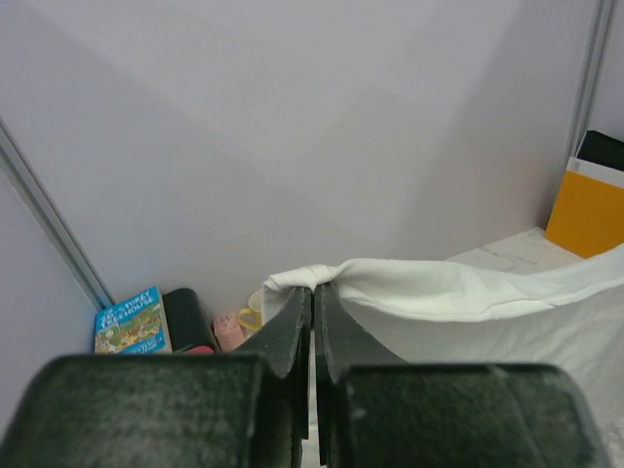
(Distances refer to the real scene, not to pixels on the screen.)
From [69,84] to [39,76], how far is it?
0.04 meters

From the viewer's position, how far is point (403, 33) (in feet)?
2.40

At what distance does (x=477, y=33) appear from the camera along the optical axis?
2.540ft

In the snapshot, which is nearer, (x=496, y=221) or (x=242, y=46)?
(x=242, y=46)

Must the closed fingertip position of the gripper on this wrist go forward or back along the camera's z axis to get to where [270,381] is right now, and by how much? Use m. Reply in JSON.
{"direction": "back", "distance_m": 0.109}

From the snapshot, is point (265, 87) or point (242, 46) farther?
point (265, 87)

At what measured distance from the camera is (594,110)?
3.008 feet

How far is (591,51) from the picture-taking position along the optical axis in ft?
2.83

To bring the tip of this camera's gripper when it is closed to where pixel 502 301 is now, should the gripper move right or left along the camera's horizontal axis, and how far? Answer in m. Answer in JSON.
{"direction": "right", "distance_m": 0.092}

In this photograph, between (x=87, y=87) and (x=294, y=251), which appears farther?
(x=294, y=251)

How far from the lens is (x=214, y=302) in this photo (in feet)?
2.98

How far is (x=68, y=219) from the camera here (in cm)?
71.3

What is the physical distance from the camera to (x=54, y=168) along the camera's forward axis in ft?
2.17

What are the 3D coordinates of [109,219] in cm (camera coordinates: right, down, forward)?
(-40.4, -3.0, 73.7)

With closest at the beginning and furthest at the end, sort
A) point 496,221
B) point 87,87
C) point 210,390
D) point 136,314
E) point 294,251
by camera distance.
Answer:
point 210,390
point 87,87
point 136,314
point 294,251
point 496,221

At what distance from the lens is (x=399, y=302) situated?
6.44 inches

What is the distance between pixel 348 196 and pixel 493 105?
39.3 cm

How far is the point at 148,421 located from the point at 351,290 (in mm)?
125

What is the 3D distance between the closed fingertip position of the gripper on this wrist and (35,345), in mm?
596

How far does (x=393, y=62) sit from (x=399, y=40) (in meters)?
0.04

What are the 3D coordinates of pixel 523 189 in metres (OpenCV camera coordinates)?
(0.556, -0.124, 1.028)

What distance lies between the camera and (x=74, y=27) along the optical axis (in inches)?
22.68

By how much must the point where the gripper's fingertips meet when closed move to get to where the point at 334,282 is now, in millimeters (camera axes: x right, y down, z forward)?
(8, -1, -6)

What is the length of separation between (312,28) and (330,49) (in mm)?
48

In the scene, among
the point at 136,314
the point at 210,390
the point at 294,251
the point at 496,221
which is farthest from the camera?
the point at 496,221

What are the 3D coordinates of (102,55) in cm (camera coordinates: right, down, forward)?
(-34.4, -28.9, 60.4)

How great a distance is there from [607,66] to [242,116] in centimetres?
82.8
